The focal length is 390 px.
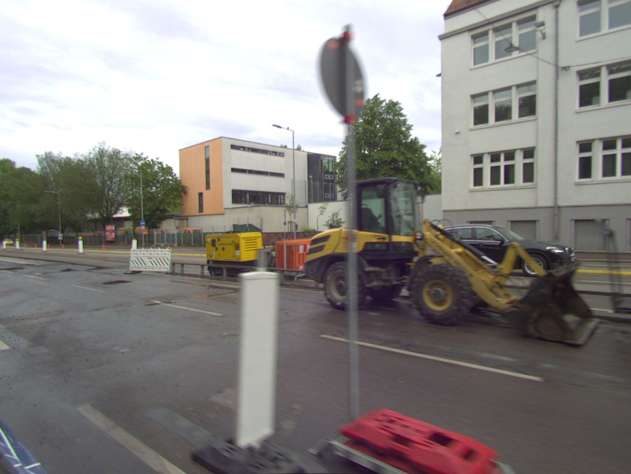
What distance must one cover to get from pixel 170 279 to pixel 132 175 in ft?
157

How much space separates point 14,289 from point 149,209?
151 ft

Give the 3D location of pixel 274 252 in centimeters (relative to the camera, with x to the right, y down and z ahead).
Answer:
(-145, 53, 1383)

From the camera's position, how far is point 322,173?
205 feet

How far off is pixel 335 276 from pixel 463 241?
2578 millimetres

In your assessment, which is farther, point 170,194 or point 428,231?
point 170,194

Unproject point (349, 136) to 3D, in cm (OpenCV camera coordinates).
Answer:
(24, -70, 285)

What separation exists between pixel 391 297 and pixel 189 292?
18.0 ft

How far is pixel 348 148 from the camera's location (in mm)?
2879

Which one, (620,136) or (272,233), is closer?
(620,136)

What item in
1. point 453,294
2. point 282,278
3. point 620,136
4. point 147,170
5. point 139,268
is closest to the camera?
point 453,294

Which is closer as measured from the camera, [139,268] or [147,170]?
[139,268]

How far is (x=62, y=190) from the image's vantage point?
64.7 metres

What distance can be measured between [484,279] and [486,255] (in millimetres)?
543

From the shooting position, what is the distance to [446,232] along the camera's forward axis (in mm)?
7438

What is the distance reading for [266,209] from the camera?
48.3 m

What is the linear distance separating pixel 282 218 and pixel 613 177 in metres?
35.4

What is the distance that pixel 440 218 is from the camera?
7.62 metres

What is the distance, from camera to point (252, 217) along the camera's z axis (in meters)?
48.7

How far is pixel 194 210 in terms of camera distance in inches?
2298

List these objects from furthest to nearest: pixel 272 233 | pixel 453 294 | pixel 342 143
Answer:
pixel 272 233
pixel 453 294
pixel 342 143

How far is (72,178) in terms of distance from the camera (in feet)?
212

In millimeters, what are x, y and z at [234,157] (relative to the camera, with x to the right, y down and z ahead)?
(-11281, -10760, 54293)
